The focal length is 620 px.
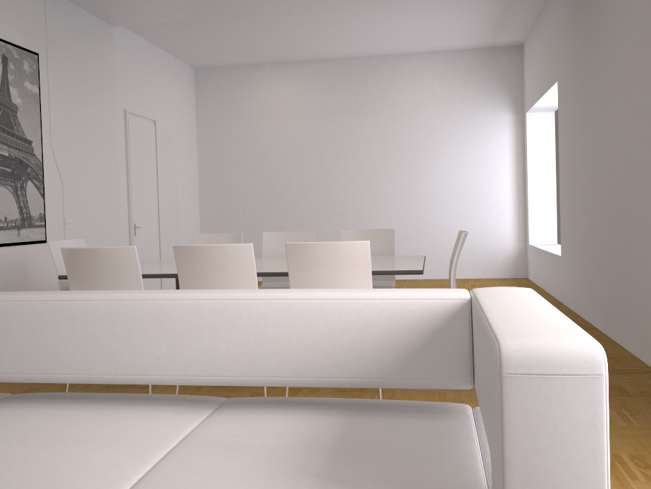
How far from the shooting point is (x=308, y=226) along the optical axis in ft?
32.8

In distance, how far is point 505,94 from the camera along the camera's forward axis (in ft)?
30.7

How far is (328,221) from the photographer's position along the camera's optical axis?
391 inches

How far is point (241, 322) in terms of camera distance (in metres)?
1.81

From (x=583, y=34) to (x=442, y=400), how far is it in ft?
12.6

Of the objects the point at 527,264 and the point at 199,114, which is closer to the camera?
the point at 527,264

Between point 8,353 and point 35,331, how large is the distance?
4.2 inches

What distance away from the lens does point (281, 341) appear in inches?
70.2

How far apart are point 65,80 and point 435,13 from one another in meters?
4.38

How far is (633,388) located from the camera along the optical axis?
3.68 metres

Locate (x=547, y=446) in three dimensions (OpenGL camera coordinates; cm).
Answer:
(38, -34, -107)

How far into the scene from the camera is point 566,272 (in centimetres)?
670

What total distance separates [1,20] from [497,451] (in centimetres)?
573

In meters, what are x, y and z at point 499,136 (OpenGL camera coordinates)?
(2.65, 1.64, -9.42)

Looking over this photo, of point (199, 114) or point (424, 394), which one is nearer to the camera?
point (424, 394)

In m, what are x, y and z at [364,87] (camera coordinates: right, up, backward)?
(0.61, 2.45, -9.72)

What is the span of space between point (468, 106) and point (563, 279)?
3.63 meters

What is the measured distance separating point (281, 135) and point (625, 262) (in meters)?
6.40

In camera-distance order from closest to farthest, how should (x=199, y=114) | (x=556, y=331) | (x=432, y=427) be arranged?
(x=556, y=331) → (x=432, y=427) → (x=199, y=114)

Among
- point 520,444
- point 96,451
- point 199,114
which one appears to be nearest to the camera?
point 520,444

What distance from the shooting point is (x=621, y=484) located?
2.44m

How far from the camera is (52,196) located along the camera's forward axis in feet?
19.8

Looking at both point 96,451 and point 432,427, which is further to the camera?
point 432,427
